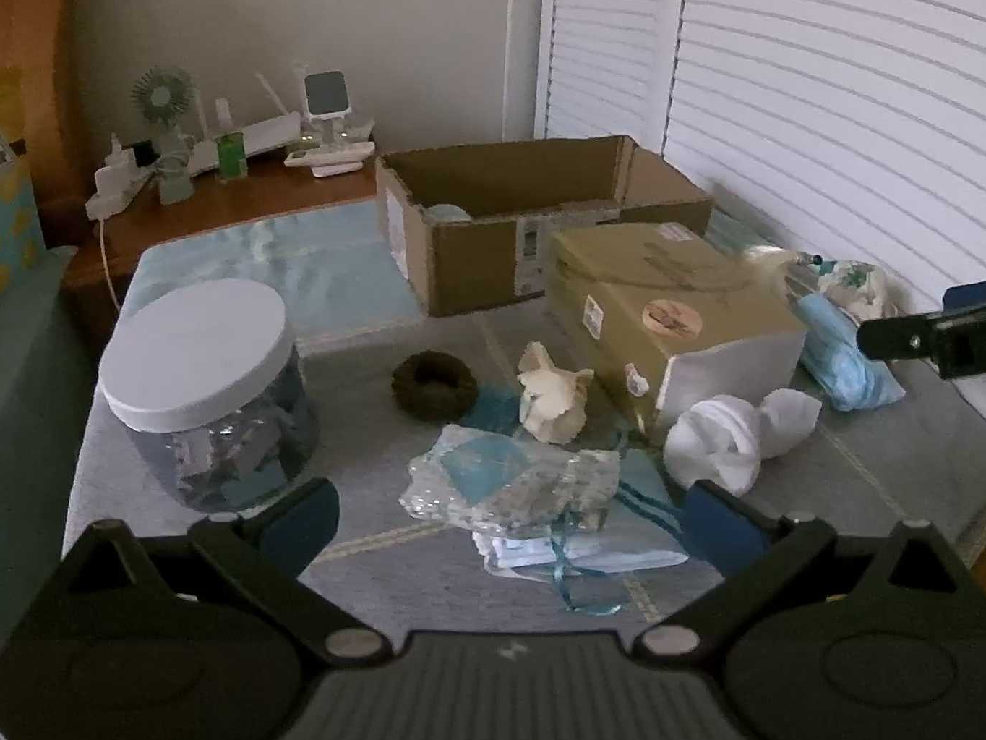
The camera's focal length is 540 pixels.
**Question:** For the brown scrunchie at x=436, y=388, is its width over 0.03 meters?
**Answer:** Yes.

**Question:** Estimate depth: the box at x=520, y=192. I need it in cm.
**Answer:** ~45.6 centimeters.

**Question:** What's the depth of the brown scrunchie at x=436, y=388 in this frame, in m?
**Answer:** ~0.289 meters.

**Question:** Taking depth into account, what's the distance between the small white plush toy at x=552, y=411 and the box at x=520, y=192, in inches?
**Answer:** ~10.7 inches.

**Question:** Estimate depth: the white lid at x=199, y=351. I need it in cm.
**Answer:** ~20.5 centimeters.

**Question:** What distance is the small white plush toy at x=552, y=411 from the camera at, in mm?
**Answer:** ~242 millimeters.

